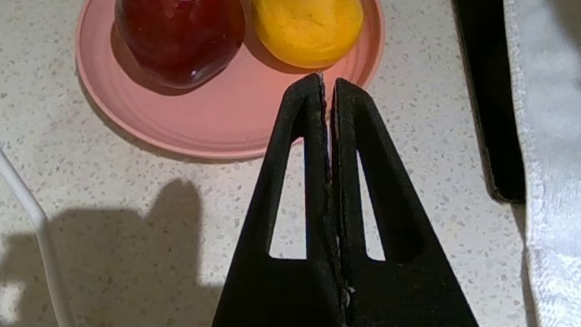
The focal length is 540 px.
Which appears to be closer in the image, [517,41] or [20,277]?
[20,277]

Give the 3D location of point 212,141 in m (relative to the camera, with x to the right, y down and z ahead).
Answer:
(-0.048, -0.014, 0.333)

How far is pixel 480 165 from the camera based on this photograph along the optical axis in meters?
0.339

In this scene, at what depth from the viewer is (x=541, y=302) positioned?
0.298 metres

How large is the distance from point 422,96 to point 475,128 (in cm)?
4.0

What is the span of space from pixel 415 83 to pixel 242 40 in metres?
0.123

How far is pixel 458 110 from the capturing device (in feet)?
1.169

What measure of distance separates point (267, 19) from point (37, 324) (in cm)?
21.5

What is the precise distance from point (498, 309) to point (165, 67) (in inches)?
8.98

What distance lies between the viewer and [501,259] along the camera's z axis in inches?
12.35

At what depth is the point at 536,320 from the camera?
0.296 metres

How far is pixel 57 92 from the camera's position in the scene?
34.9 cm

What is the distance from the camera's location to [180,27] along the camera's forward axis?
288 millimetres

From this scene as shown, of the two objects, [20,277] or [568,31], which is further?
[568,31]

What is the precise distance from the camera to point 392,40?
38.1 centimetres

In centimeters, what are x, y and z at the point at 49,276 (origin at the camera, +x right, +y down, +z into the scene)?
(-13.3, 6.2, 29.5)

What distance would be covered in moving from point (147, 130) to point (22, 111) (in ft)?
0.295

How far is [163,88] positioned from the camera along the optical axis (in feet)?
1.130

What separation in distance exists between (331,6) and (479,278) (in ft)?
0.572

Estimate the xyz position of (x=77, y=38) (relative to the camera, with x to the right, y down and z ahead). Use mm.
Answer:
(-138, -81, 336)
